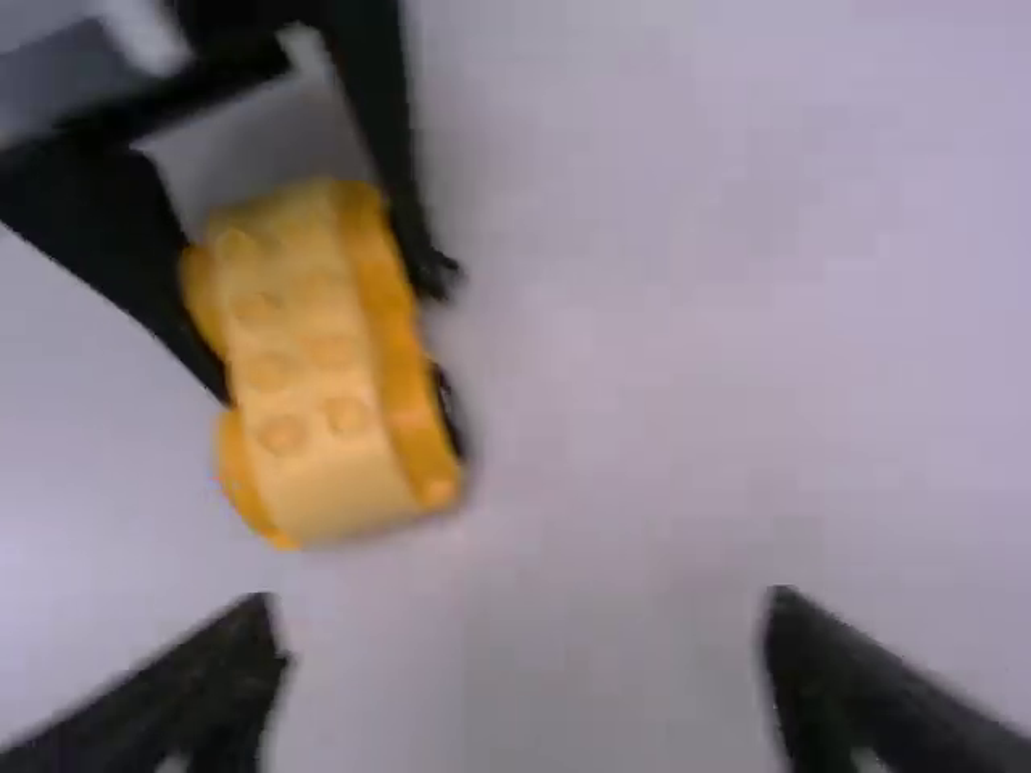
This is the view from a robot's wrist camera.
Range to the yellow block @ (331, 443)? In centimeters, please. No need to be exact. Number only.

14

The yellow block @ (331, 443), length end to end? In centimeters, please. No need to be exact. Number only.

9

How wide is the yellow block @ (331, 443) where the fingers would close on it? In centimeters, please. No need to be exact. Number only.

5

